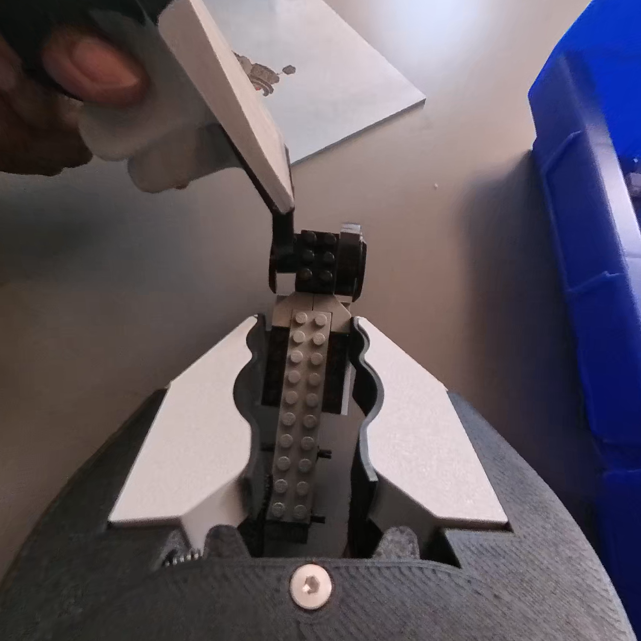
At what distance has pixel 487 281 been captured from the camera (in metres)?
0.194

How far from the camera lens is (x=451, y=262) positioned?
19.7 centimetres

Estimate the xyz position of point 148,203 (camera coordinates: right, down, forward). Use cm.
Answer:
(-9.6, -6.3, 19.6)

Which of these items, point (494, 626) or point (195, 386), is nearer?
point (494, 626)

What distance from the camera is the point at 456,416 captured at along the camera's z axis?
0.280ft

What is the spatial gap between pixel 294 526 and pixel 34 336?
0.487 feet

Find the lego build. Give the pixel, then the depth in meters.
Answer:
[303, 406], 0.128 meters

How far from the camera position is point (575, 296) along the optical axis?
15.7 cm

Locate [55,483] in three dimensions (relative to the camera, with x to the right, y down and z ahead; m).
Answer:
(-0.110, 0.068, 0.134)

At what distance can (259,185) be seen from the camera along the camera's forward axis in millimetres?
132

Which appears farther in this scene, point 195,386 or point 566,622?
point 195,386

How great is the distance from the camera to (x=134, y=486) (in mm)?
64

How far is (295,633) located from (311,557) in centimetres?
10.4

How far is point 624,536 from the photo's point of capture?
0.114m

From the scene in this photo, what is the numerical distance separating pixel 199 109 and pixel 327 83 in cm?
16.1

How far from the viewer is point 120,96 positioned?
0.117 metres

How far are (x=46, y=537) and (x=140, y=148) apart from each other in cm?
12.0
